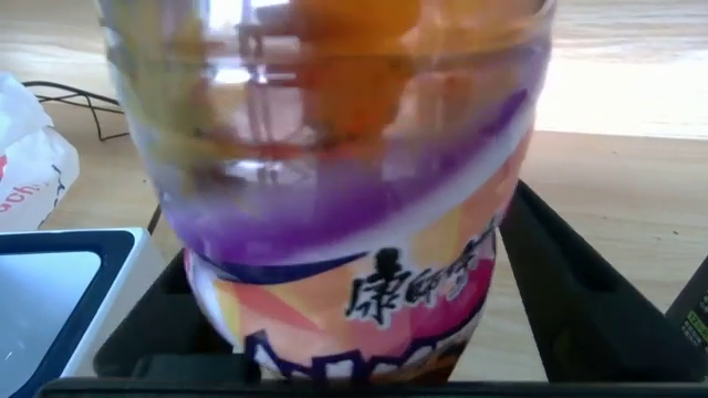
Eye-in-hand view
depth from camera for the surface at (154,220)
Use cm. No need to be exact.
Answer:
29
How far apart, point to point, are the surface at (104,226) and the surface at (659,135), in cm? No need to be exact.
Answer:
53
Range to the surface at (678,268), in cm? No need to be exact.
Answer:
22
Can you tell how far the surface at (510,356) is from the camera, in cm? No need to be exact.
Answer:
18
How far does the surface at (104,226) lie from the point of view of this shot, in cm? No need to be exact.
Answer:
28
